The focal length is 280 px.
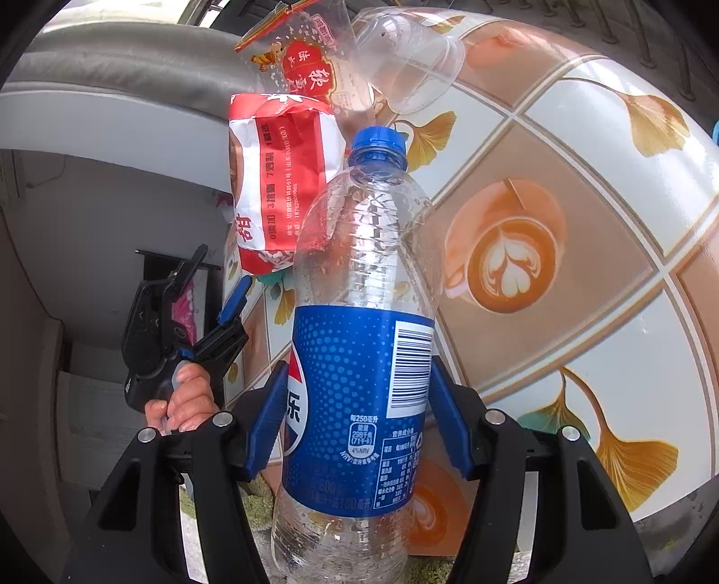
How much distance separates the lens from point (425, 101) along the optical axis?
0.158 metres

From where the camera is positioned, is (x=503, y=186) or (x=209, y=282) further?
(x=209, y=282)

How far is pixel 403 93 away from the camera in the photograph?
18.0cm

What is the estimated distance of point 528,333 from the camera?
0.093 metres

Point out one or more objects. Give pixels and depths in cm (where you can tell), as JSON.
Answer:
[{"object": "clear printed wrapper", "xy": [310, 59]}, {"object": "tiled tablecloth", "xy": [561, 216], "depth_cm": 8.4}, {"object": "clear plastic cup", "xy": [413, 59]}, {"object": "clear Pepsi bottle", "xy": [360, 360]}]

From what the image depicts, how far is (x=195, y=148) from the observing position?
0.754 m

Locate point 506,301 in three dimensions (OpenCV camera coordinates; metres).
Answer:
(0.061, 0.002, 0.103)

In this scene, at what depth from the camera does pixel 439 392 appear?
0.316ft

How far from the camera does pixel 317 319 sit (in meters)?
0.096

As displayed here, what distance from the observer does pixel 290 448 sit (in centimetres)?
9.2

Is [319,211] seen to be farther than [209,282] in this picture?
No

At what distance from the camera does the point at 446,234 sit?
5.27 inches

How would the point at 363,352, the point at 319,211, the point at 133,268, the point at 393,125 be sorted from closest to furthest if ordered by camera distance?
the point at 363,352 → the point at 319,211 → the point at 393,125 → the point at 133,268

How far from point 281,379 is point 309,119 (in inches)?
6.13

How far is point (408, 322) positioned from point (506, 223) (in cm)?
6.4

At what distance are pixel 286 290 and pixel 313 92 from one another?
0.189m

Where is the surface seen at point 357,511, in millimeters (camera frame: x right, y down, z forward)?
(0, 76, 77)

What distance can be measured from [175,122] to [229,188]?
1.237ft
